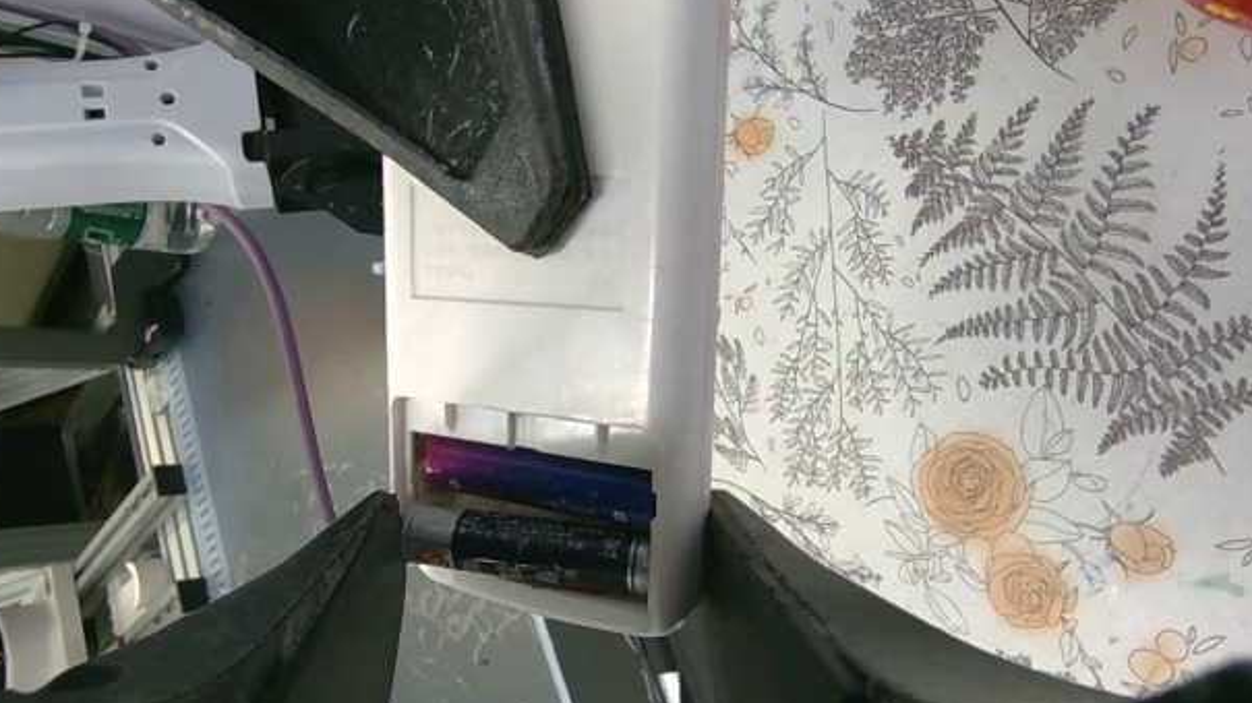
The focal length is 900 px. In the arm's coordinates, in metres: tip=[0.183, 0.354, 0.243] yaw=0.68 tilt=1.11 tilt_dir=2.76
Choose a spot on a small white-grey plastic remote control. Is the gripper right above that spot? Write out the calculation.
Small white-grey plastic remote control: at (520, 323)
Going straight down, the gripper lands at: (552, 504)
Gap right in the image ≈ 0.010 m (as if seen from straight overhead; perspective puts the point's pixel left of the landing spot)
Gap up in the image ≈ 0.028 m
Image right, in the arm's axes = (cos(yaw), sin(yaw)) = (cos(0.68), sin(0.68)) = (0.778, 0.629)
Image up, in the arm's axes = (-sin(yaw), cos(yaw)) = (-0.629, 0.778)
Move = gap right × image right + gap up × image up = 0.010 × (0.778, 0.629) + 0.028 × (-0.629, 0.778) = (-0.010, 0.028) m
Target = tip + move = (0.183, 0.354) + (-0.010, 0.028) = (0.173, 0.382) m
Distance to move = √((-0.010)² + 0.028²) = 0.030 m
Lined up (within 0.02 m)? 0.030 ≥ 0.02, so no
